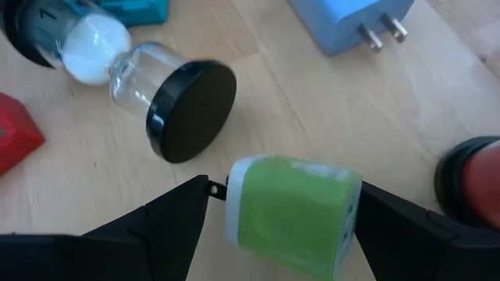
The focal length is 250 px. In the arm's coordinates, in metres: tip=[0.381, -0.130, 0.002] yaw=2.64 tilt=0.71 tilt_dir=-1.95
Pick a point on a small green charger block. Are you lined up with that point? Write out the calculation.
Small green charger block: at (293, 215)
Going straight down, the gripper lands at: (275, 187)
Offset right in the image ≈ 0.005 m
Offset up in the image ≈ -0.014 m
Image right, in the arm's axes = (cos(yaw), sin(yaw)) = (cos(2.64), sin(2.64)) = (-0.877, 0.481)
Image up, in the arm's axes = (-sin(yaw), cos(yaw)) = (-0.481, -0.877)
Move = offset right × image right + offset up × image up = 0.005 × (-0.877, 0.481) + (-0.014) × (-0.481, -0.877) = (0.002, 0.015) m
New position = tip + move = (0.381, -0.130) + (0.002, 0.015) = (0.383, -0.115) m
Distance to move = √(0.002² + 0.015²) = 0.015 m
Lined up (within 0.02 m)? 0.015 < 0.02, so yes
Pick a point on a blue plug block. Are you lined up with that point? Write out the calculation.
Blue plug block: at (348, 23)
Going straight down, the gripper lands at: (275, 187)
Offset right in the image ≈ 0.036 m
Offset up in the image ≈ 0.070 m
Image right, in the arm's axes = (cos(yaw), sin(yaw)) = (cos(2.64), sin(2.64)) = (-0.877, 0.481)
Image up, in the arm's axes = (-sin(yaw), cos(yaw)) = (-0.481, -0.877)
Move = offset right × image right + offset up × image up = 0.036 × (-0.877, 0.481) + 0.070 × (-0.481, -0.877) = (-0.065, -0.044) m
New position = tip + move = (0.381, -0.130) + (-0.065, -0.044) = (0.316, -0.174) m
Distance to move = √((-0.065)² + (-0.044)²) = 0.078 m
Lined up (within 0.02 m)? 0.078 ≥ 0.02, so no
